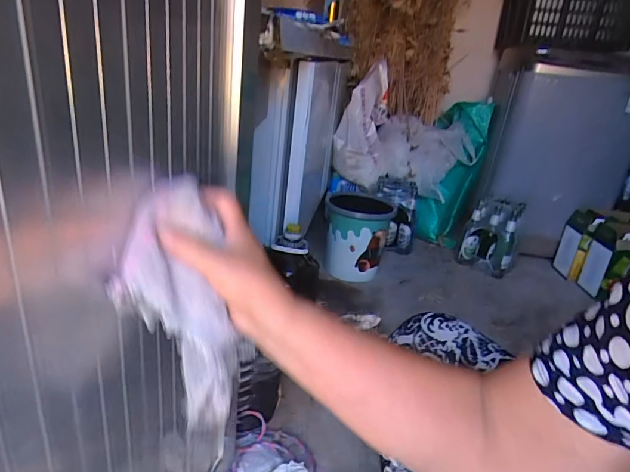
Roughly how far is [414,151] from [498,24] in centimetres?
79.9

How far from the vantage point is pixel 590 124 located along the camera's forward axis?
1.656 m

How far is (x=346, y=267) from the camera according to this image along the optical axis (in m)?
1.506

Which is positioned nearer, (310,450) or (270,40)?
(270,40)

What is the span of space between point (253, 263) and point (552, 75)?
64.92 inches

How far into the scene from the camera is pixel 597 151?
65.83 inches

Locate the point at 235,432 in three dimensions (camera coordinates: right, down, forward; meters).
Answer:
(-0.158, 0.392, 0.849)

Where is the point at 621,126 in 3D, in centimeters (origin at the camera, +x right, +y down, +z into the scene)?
(119.3, -42.8, 165.8)

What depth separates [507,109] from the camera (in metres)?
1.668

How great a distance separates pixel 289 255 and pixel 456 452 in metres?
0.770

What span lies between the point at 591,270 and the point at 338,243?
969 mm

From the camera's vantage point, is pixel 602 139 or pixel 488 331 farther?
pixel 602 139

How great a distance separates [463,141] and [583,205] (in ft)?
1.774

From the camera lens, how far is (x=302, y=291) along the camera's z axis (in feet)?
3.663

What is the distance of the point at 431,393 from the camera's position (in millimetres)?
330

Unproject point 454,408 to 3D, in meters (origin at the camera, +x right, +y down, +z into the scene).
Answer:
(0.106, 0.131, 0.325)

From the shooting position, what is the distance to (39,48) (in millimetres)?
229

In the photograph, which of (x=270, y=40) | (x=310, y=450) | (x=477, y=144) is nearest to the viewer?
(x=270, y=40)

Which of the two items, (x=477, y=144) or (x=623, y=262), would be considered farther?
(x=477, y=144)

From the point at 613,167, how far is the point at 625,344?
71.26 inches

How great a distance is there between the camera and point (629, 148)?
1.703 meters

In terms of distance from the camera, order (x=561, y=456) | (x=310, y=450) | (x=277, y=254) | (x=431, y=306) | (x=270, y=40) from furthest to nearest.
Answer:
(x=431, y=306), (x=277, y=254), (x=310, y=450), (x=270, y=40), (x=561, y=456)

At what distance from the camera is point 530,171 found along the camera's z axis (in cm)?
166.6
